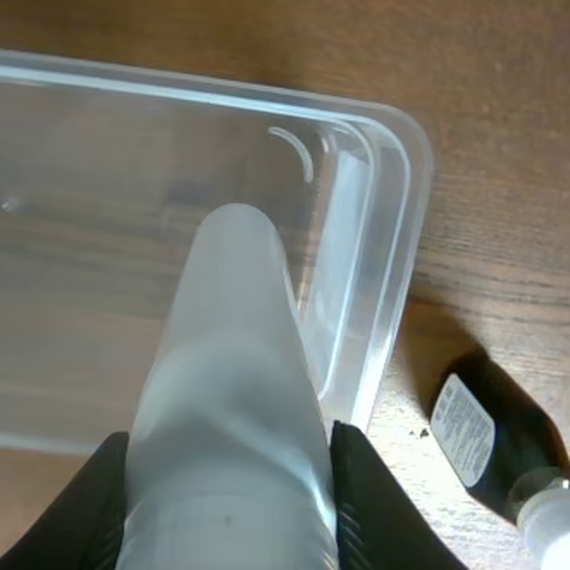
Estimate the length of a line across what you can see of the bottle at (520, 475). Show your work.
Physical size ≈ 4.0 cm
Edge pixels: (479, 501), (563, 450)
Apparent size = √((563 − 479)² + (501 − 450)²) = 98 px
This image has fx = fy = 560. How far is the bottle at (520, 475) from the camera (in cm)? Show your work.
Depth = focal length × physical size ÷ apparent size = 560 × 4.0 ÷ 98 = 22.9 cm
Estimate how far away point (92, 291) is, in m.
0.290
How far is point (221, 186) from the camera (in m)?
0.272
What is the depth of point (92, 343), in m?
0.299
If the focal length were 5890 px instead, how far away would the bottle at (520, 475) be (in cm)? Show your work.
Depth = focal length × physical size ÷ apparent size = 5890 × 4.0 ÷ 98 = 240.4 cm
